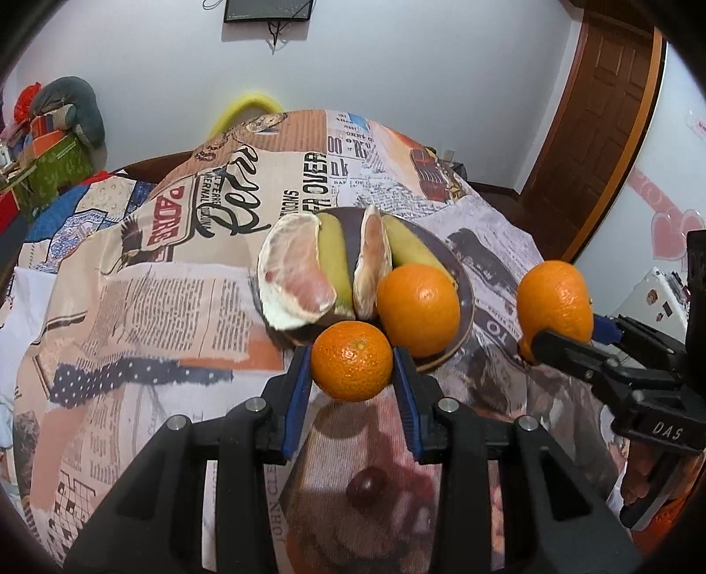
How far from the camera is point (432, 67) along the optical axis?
113.5 cm

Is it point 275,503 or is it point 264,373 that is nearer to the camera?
point 275,503

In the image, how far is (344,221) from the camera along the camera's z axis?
276mm

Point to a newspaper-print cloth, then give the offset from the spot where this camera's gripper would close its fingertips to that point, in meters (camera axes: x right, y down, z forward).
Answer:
(177, 287), offset (-0.147, -0.033, 0.062)

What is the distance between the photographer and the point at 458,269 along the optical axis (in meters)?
0.263

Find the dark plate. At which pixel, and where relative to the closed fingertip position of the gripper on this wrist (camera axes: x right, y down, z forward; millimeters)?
(466, 305), offset (103, -16, 103)

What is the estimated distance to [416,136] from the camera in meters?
1.491

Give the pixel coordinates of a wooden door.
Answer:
[605, 111]

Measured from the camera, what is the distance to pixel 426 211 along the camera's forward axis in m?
0.381

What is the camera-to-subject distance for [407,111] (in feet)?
4.393

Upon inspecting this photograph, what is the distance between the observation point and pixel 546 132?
150.9 cm

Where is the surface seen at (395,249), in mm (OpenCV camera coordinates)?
(38, -33, 246)

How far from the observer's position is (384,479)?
12.8 centimetres

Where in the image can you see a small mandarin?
(352, 361)

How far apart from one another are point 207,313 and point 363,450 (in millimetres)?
151

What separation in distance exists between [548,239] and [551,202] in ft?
0.978

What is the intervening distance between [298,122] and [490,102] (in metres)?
1.624

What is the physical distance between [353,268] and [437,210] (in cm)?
21.3

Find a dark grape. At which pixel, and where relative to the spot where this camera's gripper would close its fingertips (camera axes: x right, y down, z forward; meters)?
(365, 485), offset (0.007, 0.077, -0.008)

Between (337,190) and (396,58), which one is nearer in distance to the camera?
(337,190)

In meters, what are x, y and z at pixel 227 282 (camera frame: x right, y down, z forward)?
(-0.106, -0.002, 0.211)

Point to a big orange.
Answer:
(418, 309)

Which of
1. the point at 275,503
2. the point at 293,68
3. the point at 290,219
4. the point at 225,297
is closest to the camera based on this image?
the point at 275,503
